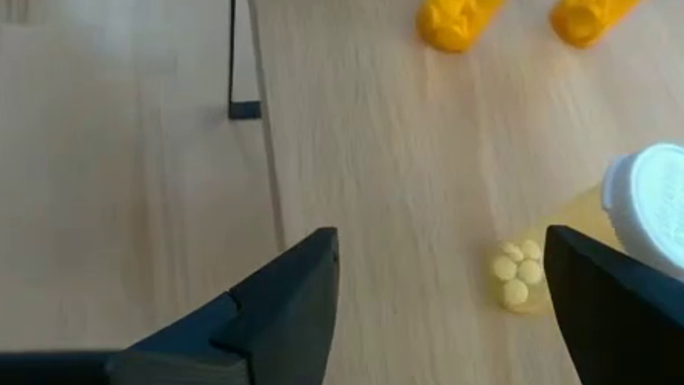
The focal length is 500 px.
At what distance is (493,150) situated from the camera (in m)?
0.16

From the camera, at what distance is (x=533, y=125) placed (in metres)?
0.16

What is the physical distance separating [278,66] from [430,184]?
5.7 centimetres

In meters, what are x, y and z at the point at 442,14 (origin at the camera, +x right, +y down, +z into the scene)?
(0.033, -0.058, 0.156)

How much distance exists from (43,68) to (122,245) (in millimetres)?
110

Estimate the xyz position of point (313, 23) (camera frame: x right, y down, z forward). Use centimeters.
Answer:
(-0.9, -5.4, 15.7)

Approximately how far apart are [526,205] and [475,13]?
0.06m

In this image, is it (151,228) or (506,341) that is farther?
(151,228)

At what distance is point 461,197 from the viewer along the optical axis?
14.8 cm

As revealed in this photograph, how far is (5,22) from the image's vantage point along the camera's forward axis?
0.960 feet

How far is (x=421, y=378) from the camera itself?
126 mm

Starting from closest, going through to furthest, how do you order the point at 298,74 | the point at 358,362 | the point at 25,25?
the point at 358,362, the point at 298,74, the point at 25,25

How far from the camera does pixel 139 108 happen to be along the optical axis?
0.956 ft

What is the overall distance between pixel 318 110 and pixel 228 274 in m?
0.15

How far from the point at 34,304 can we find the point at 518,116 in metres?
0.23

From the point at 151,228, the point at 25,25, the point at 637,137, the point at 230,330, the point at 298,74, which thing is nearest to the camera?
the point at 230,330

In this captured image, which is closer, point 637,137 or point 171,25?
point 637,137

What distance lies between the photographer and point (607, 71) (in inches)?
7.18

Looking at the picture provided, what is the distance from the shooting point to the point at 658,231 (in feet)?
0.27

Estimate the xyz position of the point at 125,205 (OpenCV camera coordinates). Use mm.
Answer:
(-110, 6, 272)

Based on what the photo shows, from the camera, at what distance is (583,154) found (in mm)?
165

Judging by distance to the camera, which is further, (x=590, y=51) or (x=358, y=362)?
(x=590, y=51)

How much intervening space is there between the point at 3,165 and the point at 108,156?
46 millimetres
